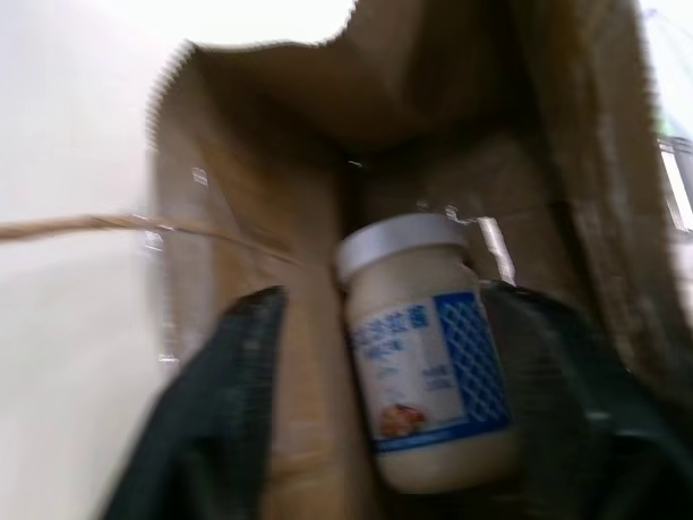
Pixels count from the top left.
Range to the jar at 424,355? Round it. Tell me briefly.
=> In this image, the depth of the jar at 424,355 is roughly 13 cm.
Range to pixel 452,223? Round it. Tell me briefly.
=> In this image, the depth of pixel 452,223 is roughly 14 cm.
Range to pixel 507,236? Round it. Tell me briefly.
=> In this image, the depth of pixel 507,236 is roughly 16 cm.
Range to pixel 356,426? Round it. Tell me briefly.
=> In this image, the depth of pixel 356,426 is roughly 14 cm.
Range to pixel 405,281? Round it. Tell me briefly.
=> In this image, the depth of pixel 405,281 is roughly 13 cm.
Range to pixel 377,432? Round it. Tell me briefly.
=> In this image, the depth of pixel 377,432 is roughly 13 cm.
